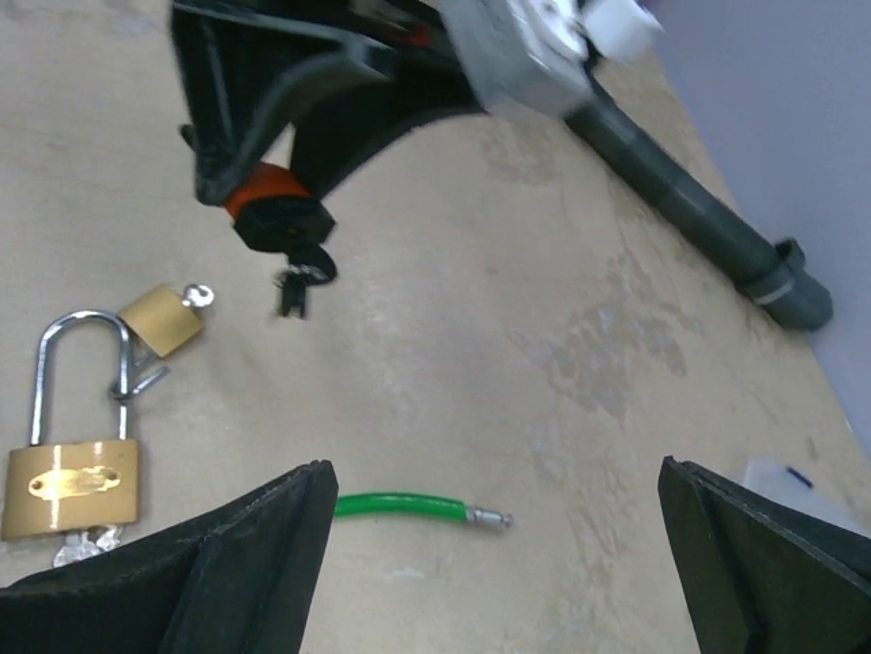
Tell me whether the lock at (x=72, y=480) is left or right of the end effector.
left
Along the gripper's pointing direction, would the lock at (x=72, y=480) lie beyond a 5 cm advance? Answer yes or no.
yes
